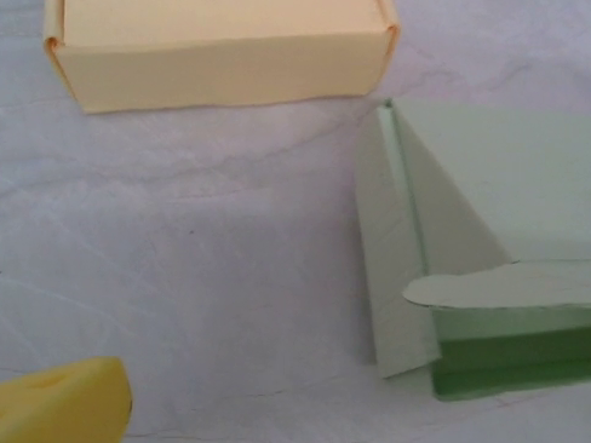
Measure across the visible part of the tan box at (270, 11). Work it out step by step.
Real size ≈ 15.1 cm
Edges: (45, 11), (394, 11)
Size in pixels = 394 - 45 = 349 px
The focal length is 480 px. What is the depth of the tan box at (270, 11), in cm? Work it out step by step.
Depth = focal length · real size / size in pixels = 480 · 15.1 / 349 = 20.8 cm
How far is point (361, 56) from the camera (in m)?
0.236
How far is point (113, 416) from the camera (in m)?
0.089
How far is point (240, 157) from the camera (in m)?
0.229
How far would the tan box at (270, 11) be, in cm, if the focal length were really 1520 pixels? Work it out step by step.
Depth = focal length · real size / size in pixels = 1520 · 15.1 / 349 = 65.8 cm
